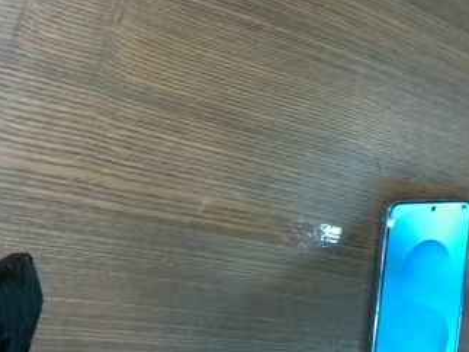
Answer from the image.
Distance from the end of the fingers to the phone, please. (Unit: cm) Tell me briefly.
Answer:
Straight-line range from the fingertips to the phone: 23.3 centimetres.
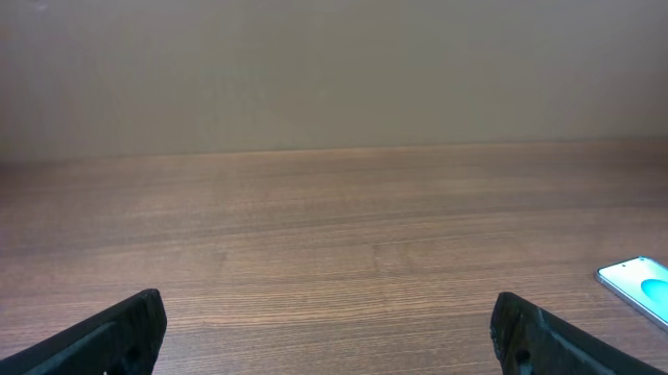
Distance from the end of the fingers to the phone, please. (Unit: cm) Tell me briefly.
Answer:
Straight-line range from the fingertips to the phone: 37.8 centimetres.
